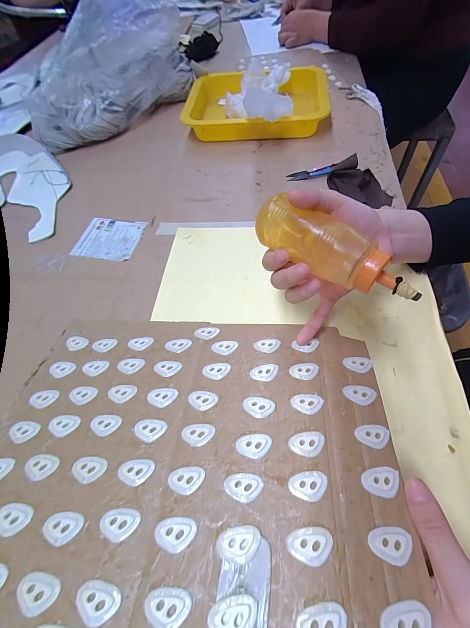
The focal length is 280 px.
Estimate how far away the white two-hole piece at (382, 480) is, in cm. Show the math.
Opposite edges: (360, 480), (399, 480)
True span ≈ 2.6 cm
Span in the image = 399 − 360 = 39 px
Distance = focal length × true span ÷ span in the image = 280 × 2.6 ÷ 39 = 18.7 cm
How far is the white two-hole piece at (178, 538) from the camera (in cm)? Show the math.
Opposite edges: (154, 533), (196, 533)
True span ≈ 2.7 cm
Span in the image = 196 − 154 = 42 px
Distance = focal length × true span ÷ span in the image = 280 × 2.7 ÷ 42 = 18.0 cm
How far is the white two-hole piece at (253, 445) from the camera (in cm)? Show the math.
Opposite edges: (235, 445), (271, 445)
True span ≈ 2.7 cm
Span in the image = 271 − 235 = 36 px
Distance = focal length × true span ÷ span in the image = 280 × 2.7 ÷ 36 = 21.0 cm
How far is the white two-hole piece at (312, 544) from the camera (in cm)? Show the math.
Opposite edges: (286, 544), (333, 544)
True span ≈ 2.8 cm
Span in the image = 333 − 286 = 47 px
Distance = focal length × true span ÷ span in the image = 280 × 2.8 ÷ 47 = 16.7 cm
